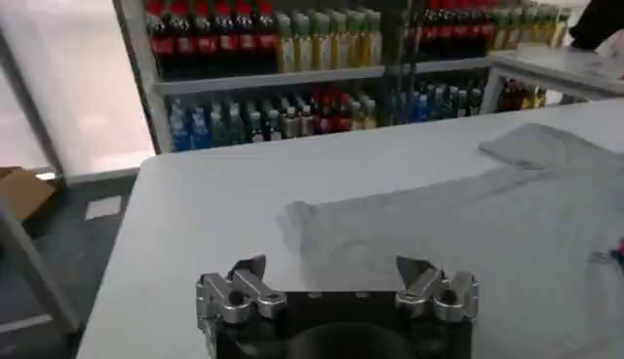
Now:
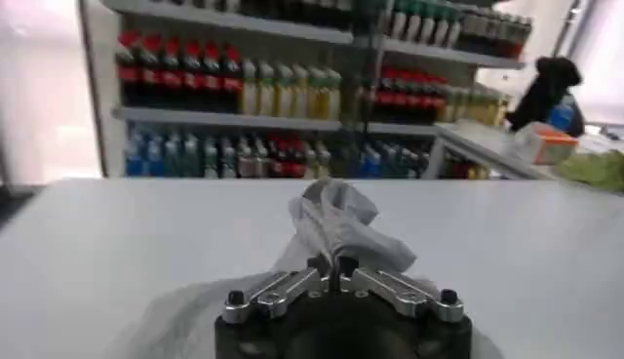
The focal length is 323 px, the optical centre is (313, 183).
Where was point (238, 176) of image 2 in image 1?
[285, 137]
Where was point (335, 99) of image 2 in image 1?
[377, 42]
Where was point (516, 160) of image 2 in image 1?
[598, 78]
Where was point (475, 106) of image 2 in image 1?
[529, 27]
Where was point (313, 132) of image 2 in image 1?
[352, 81]
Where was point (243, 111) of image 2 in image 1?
[283, 69]
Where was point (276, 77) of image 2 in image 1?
[312, 26]
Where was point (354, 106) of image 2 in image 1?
[397, 47]
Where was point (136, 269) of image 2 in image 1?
[272, 239]
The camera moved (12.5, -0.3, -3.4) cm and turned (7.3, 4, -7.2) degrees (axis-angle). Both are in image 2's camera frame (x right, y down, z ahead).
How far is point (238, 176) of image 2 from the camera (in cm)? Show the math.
Same point in image 1: (285, 137)
Lens distortion: small
With the camera's turn undone = (285, 137) rotated by (-7.3, -4, 7.2) degrees = (266, 174)
Shift in x = 266 - 238 = 28 px
Pixels from centre = 266 - 313 = -47 px
Depth = (focal length × move right - pixels from centre × move ahead) / shift = (323 × 12.5 - (-47) × (-3.4)) / 28 = (4037.5 - 159.8) / 28 = 3877.7 / 28 = 138.5 cm
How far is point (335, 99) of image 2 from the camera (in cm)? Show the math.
Same point in image 1: (377, 42)
Lens distortion: small
With the camera's turn undone = (377, 42) rotated by (-7.3, -4, 7.2) degrees = (365, 97)
Shift in x = 365 - 335 = 30 px
Pixels from centre = 365 - 313 = 52 px
Depth = (focal length × move right - pixels from centre × move ahead) / shift = (323 × 12.5 - 52 × (-3.4)) / 30 = (4037.5 - (-176.8)) / 30 = 4214.3 / 30 = 140.5 cm
